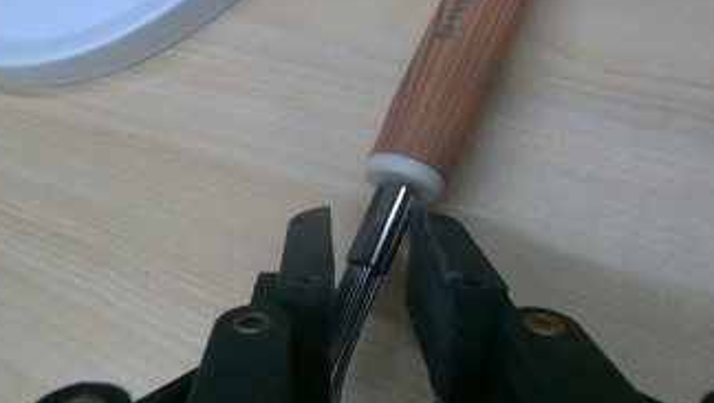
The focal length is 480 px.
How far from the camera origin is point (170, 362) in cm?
12.8

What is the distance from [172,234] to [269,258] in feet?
0.109

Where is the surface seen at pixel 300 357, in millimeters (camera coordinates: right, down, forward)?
(-8, 23, 71)

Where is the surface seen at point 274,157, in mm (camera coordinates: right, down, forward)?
(-24, -13, 140)

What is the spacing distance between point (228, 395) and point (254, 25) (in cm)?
13.3

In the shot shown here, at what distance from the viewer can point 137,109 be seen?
159 mm

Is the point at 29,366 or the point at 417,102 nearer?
the point at 417,102

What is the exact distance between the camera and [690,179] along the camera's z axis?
11.3 cm

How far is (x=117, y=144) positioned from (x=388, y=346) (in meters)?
0.111

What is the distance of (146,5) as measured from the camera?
15.8 centimetres

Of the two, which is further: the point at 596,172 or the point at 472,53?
the point at 596,172

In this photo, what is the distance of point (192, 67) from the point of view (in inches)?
6.26

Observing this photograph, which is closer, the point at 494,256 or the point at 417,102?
the point at 417,102

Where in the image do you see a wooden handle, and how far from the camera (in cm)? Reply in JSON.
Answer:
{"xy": [459, 53], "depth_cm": 9.5}

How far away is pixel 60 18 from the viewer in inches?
6.63

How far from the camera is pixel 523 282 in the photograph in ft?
0.374

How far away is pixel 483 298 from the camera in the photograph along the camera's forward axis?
7.0cm

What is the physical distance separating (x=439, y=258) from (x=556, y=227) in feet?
0.167
